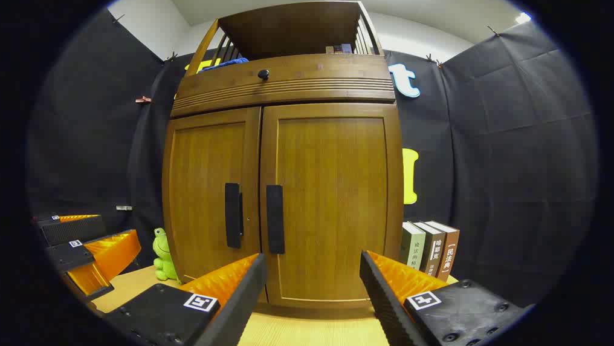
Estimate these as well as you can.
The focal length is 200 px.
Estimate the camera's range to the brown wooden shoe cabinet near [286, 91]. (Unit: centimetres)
39.7 cm

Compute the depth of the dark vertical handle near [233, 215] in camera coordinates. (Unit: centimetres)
35.1 cm

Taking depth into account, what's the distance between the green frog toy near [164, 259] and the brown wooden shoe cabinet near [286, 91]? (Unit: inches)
27.4 in

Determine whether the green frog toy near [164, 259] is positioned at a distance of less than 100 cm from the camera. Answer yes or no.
yes

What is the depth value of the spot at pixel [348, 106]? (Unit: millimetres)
373 mm

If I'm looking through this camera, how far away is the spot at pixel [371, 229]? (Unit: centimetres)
34.7 cm

